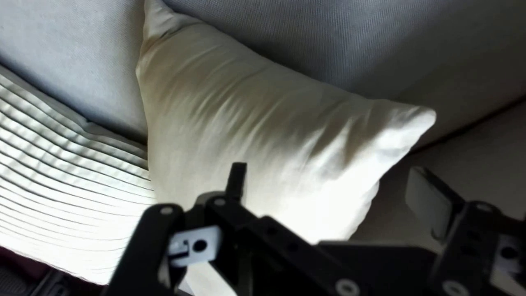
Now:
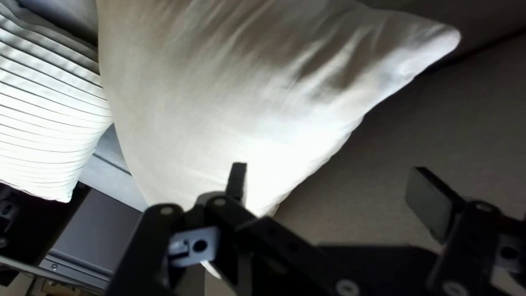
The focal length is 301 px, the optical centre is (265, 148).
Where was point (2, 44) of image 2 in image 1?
[74, 155]
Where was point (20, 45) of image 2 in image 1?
[87, 153]
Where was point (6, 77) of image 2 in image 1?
[75, 181]
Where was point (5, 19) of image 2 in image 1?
[76, 135]
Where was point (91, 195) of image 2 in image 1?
hidden
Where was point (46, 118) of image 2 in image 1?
[103, 211]
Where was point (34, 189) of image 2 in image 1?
[89, 275]
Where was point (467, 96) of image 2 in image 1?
[479, 164]
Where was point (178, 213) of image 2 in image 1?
on the gripper
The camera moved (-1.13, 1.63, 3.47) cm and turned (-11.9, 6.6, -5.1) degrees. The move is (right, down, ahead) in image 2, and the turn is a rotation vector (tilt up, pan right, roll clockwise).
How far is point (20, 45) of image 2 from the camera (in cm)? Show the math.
Same point in image 1: (87, 153)
Lens distortion: small
Corrected for the turn = (87, 153) rotated by (11.9, -6.6, 5.1) degrees = (34, 68)
Parallax in y = 68 - 45 = 23 px
Pixels from centre = 68 - 148 = -80 px
Depth = (focal length · move down - pixels from centre · move ahead) / parallax = (301 · 1.63 - (-80) · 3.47) / 23 = (490.63 - (-277.6)) / 23 = 768.23 / 23 = 33.4 cm
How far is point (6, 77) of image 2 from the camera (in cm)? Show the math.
Same point in image 1: (75, 181)
Lens distortion: small
Corrected for the turn = (75, 181) rotated by (11.9, -6.6, 5.1) degrees = (22, 98)
Parallax in y = 98 - 77 = 21 px
Pixels from centre = 98 - 148 = -50 px
Depth = (focal length · move down - pixels from centre · move ahead) / parallax = (301 · 1.63 - (-50) · 3.47) / 21 = (490.63 - (-173.5)) / 21 = 664.13 / 21 = 31.6 cm
